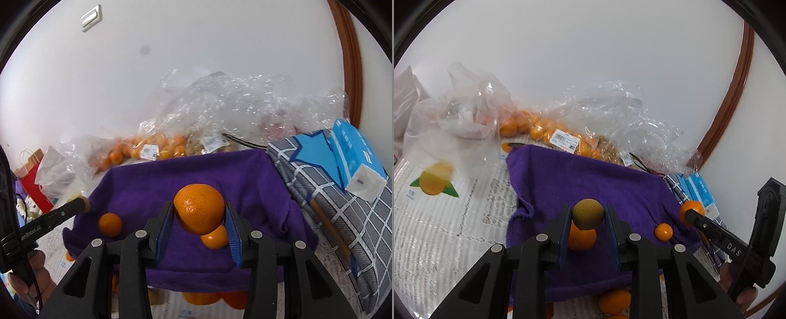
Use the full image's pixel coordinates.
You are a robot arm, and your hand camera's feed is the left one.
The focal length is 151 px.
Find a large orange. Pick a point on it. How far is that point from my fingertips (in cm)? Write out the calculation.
Where the fingertips would meet: at (200, 209), depth ≈ 12.9 cm
Large orange: at (199, 211), depth ≈ 10.3 cm
Forward = object depth - fingertip depth = 10.3 - 12.9 = -2.6 cm
Right of the fingertips ≈ -0.1 cm
Down from the fingertips ≈ -0.5 cm
Distance = √(forward² + right² + down²) = √((-2.6)² + (-0.1)² + (-0.5)²) = 2.6 cm
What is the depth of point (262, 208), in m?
0.190
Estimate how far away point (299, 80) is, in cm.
30.6
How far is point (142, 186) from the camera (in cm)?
28.8
